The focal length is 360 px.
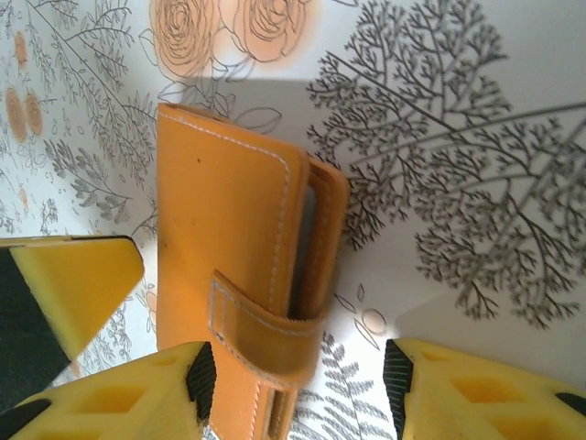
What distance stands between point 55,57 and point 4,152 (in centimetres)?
16.1

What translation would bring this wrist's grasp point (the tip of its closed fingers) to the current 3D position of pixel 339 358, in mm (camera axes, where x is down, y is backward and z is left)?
(7, -16, -12)

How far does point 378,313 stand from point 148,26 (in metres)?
0.13

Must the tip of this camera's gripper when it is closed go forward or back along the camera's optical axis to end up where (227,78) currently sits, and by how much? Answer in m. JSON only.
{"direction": "forward", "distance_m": 0.021}

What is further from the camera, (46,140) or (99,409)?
(46,140)

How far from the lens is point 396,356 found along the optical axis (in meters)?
0.08

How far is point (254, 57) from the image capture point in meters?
0.10

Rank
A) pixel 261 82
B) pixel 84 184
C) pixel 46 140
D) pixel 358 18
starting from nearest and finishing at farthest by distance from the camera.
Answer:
pixel 358 18
pixel 261 82
pixel 84 184
pixel 46 140

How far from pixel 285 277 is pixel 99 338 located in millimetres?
219

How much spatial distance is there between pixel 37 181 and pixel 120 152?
5.44 inches

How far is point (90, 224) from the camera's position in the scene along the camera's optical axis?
0.698ft

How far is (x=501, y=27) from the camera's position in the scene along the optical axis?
0.07 metres

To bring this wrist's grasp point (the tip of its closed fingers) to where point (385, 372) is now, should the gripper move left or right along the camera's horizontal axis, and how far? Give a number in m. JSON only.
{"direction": "right", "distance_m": 0.022}

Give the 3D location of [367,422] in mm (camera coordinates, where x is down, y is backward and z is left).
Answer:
(61, -107, -22)

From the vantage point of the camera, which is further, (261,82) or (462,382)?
(261,82)

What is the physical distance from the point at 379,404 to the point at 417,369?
1.49 inches

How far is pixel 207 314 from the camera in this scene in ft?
0.36

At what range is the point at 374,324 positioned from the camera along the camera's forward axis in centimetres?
9.8

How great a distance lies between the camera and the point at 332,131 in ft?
0.31

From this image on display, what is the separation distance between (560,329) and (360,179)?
0.05 m

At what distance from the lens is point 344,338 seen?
0.347 feet

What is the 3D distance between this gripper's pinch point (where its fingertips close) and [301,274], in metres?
0.02

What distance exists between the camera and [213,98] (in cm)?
12.0

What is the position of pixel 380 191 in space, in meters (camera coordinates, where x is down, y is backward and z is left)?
(-0.007, -0.089, -0.021)

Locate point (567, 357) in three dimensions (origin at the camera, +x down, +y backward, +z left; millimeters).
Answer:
(27, -70, -54)

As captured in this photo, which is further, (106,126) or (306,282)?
(106,126)

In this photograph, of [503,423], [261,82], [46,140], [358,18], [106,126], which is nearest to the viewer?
[503,423]
